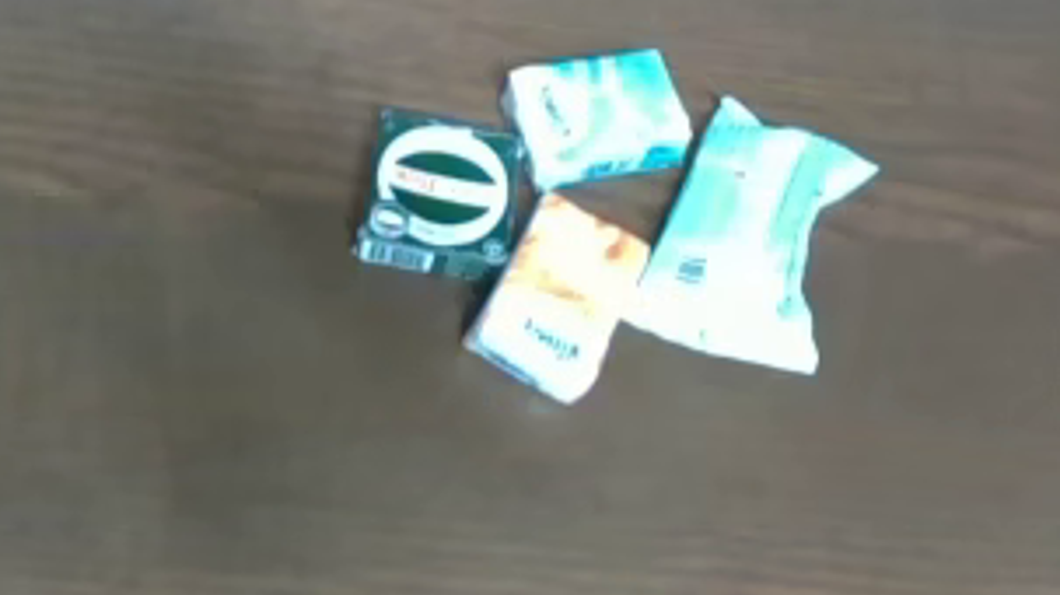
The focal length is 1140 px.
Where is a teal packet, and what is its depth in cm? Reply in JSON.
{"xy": [435, 229], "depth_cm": 47.4}
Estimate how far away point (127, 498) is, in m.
0.442
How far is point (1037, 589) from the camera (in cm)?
48.1
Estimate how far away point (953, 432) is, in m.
0.500
